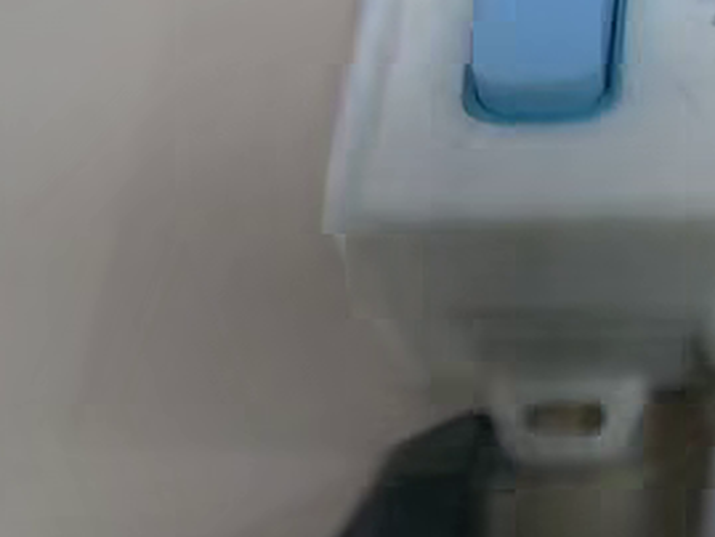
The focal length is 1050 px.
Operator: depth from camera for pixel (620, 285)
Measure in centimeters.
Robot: 8.9
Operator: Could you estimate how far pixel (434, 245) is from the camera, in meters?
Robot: 0.090
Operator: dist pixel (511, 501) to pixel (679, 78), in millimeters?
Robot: 44
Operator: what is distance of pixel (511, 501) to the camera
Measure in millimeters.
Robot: 103
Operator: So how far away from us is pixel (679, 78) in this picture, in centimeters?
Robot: 9.0
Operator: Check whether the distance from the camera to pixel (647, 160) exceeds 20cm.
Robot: no
